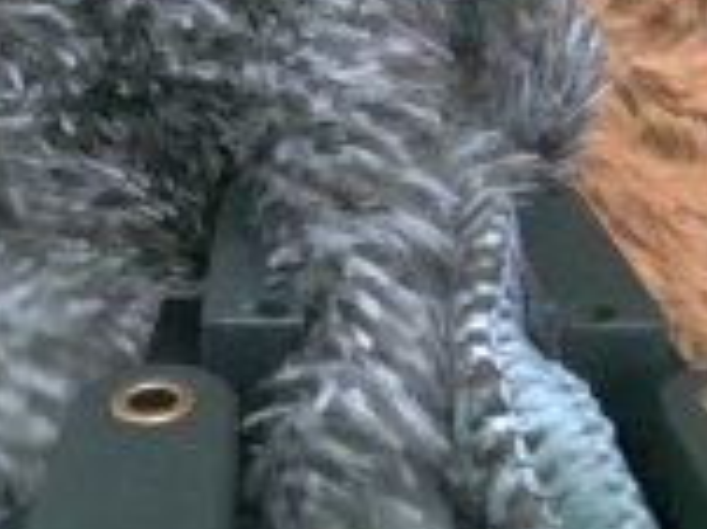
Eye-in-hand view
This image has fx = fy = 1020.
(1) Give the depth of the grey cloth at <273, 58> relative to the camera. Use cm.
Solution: 9.8cm.
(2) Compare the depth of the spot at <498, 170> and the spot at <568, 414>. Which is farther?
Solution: The spot at <498, 170>.
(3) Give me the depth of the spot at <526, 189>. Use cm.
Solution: 10.4cm.
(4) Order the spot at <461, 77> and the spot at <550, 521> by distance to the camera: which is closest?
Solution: The spot at <550, 521>.
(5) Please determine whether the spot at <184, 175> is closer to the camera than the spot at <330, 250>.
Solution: No.
